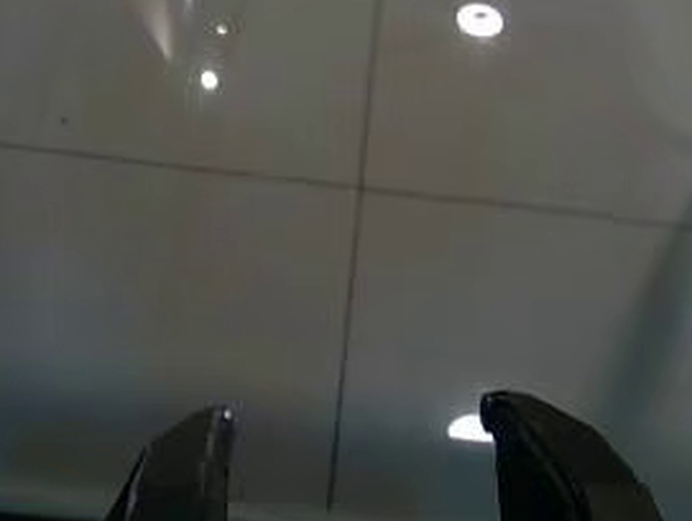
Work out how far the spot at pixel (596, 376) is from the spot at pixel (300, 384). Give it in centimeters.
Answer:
27.5 cm
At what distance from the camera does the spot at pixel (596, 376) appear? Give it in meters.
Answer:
0.976 m
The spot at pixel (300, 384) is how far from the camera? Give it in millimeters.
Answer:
941 mm
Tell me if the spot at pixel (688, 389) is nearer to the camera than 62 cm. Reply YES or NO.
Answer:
NO
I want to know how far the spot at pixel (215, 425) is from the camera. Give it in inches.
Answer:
4.2 in
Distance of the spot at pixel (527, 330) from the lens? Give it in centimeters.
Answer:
100.5 cm
